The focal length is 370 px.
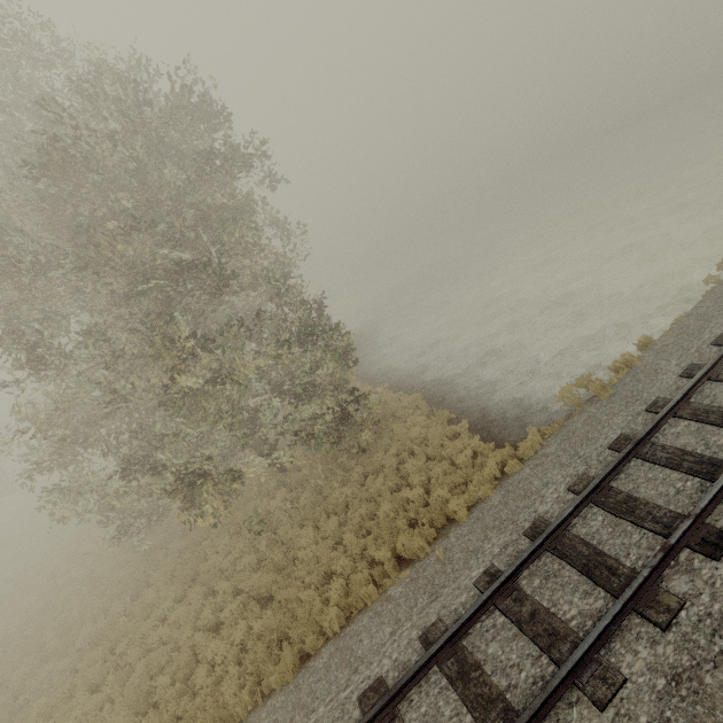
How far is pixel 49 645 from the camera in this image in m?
13.2

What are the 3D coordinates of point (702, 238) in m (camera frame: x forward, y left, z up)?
(17.02, -15.77, 5.70)

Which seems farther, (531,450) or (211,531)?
(211,531)

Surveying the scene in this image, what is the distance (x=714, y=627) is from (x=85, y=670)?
15.6m

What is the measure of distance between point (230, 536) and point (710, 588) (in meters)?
13.8

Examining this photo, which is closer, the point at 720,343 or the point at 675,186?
the point at 720,343

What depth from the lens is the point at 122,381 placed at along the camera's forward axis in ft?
27.8

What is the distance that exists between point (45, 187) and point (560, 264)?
2448 centimetres

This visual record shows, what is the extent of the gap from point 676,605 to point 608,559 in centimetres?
101

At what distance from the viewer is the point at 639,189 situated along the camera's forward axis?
1124 inches

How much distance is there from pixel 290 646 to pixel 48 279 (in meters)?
10.7

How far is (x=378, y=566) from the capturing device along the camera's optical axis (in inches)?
371

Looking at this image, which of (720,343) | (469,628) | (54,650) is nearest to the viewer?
(469,628)

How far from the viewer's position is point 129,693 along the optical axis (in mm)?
9042

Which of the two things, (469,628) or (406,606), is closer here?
(469,628)

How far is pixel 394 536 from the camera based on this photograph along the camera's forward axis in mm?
9528

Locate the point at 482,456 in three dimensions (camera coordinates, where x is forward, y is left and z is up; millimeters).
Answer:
(10975, -3616, -2820)

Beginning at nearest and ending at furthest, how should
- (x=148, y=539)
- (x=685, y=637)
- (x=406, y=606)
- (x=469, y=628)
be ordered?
(x=685, y=637), (x=469, y=628), (x=406, y=606), (x=148, y=539)

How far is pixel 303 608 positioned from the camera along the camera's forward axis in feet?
28.3

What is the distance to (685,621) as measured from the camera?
16.8ft

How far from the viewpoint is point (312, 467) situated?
48.9 ft

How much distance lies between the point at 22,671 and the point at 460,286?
30314mm
